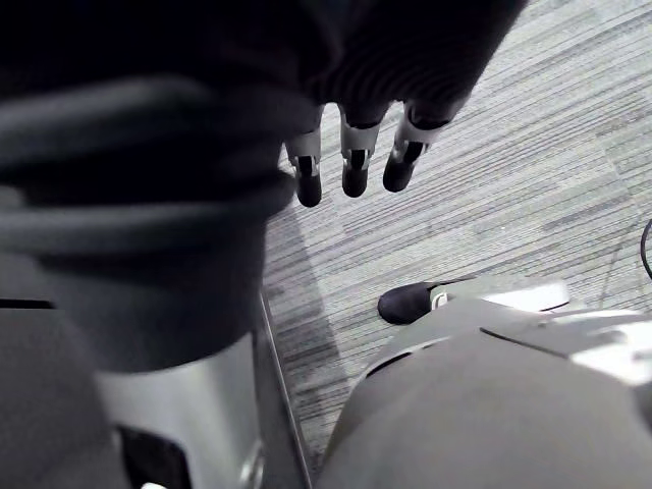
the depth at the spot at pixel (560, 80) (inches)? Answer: About 22 inches.
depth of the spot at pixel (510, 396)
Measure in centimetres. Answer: About 10 centimetres.
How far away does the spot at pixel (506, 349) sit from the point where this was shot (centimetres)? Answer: About 14 centimetres.
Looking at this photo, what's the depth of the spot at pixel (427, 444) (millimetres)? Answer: About 96 millimetres.
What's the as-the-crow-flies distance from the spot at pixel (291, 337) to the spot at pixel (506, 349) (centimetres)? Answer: About 53 centimetres.
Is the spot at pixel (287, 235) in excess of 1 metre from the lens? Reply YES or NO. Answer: NO.
